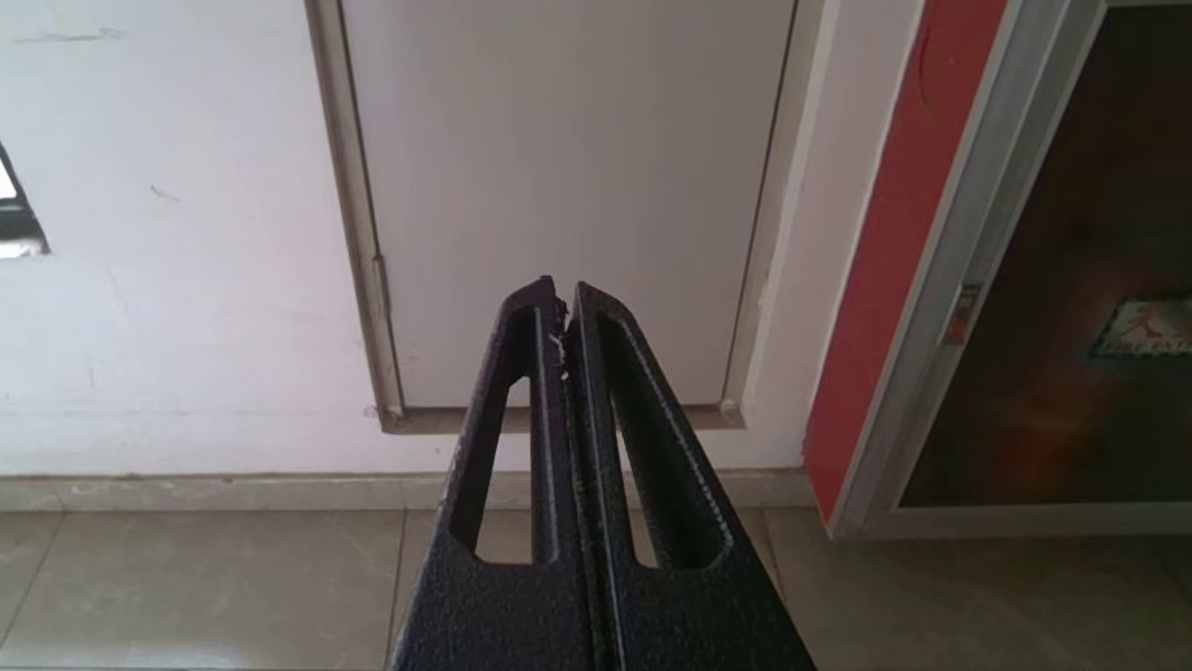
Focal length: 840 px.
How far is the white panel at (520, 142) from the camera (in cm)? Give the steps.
Physical size ≈ 50.4 cm
Edges: (360, 142), (768, 142)
Apparent size = 768 - 360 = 408 px
Distance from the camera = focal length × physical size / apparent size = 840 × 50.4 / 408 = 103.8 cm
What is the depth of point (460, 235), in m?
1.141
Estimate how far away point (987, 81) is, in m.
0.768
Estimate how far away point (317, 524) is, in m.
1.440
